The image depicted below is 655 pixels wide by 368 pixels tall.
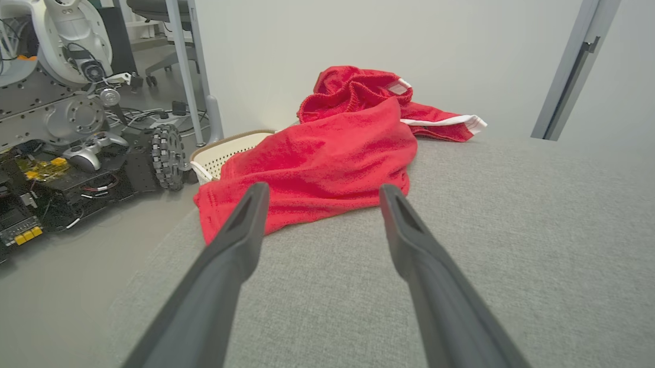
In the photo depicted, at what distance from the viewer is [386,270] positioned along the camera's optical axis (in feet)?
0.790

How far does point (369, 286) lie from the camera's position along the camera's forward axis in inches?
9.12

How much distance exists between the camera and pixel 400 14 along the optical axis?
69.6cm

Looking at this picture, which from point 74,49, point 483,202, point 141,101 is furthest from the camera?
point 141,101

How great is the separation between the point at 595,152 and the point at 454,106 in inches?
15.52

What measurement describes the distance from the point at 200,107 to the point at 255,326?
119.0cm

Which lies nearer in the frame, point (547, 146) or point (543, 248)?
point (543, 248)

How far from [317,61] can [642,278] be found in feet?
2.638

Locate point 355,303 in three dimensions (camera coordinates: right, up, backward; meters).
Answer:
(0.021, -0.090, -0.222)

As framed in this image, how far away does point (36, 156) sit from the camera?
2.738ft

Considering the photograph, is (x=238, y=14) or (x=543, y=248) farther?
(x=238, y=14)

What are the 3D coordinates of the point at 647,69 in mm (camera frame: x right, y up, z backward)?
(699, 249, -578)

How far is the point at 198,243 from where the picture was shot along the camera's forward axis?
0.283 meters

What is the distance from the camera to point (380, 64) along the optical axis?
77.5cm

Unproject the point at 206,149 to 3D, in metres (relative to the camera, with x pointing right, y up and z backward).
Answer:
(-0.380, 0.109, -0.917)

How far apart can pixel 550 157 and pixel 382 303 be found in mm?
338

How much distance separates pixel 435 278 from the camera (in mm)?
68

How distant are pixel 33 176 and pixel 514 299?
3.541 feet

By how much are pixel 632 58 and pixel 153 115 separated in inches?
72.59

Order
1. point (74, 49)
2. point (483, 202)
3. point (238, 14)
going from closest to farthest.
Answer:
point (483, 202)
point (74, 49)
point (238, 14)

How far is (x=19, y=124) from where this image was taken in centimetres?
74.6

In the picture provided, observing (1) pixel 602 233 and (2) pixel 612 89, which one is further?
(2) pixel 612 89

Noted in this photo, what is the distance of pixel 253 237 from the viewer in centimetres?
8.4
